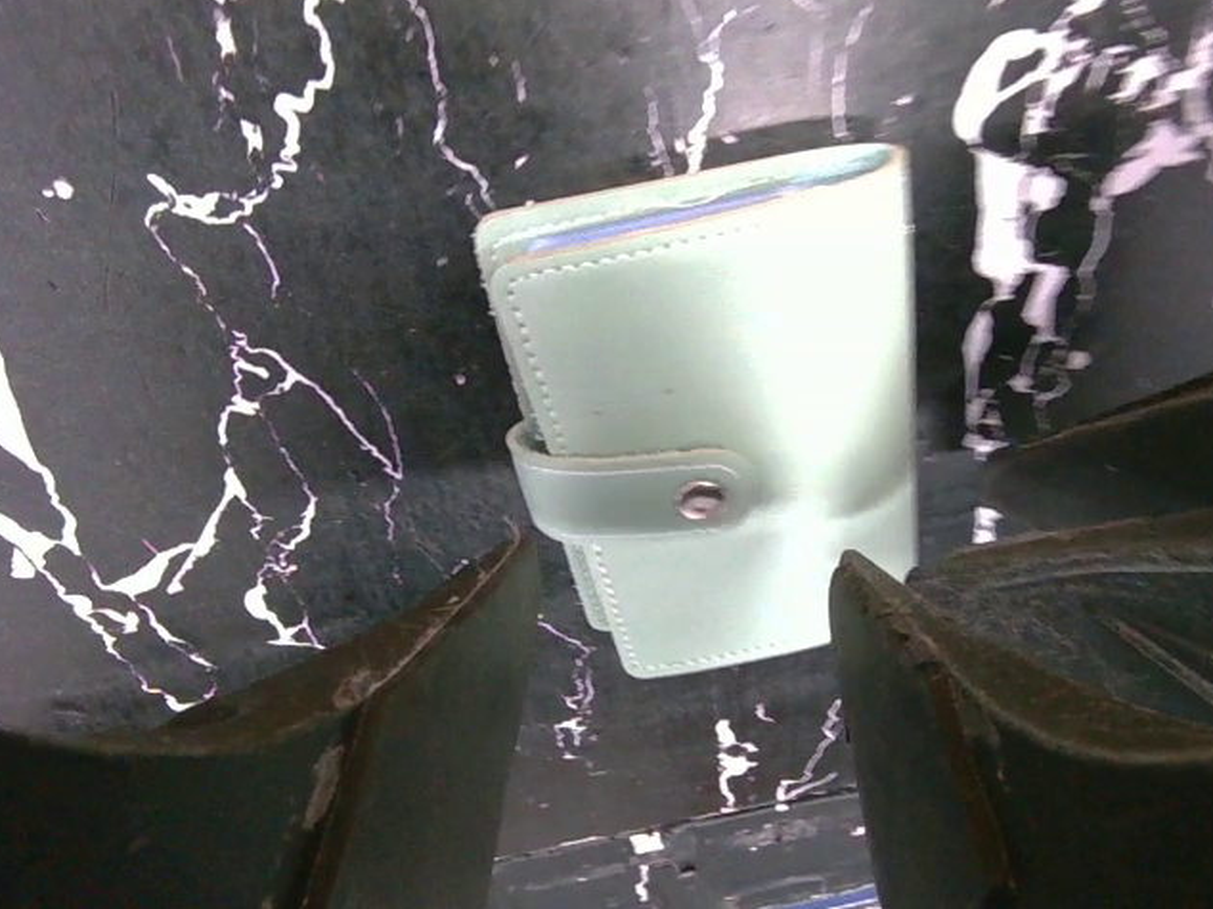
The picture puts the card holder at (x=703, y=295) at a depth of 141 mm.
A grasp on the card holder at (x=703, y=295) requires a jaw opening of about 80 mm.
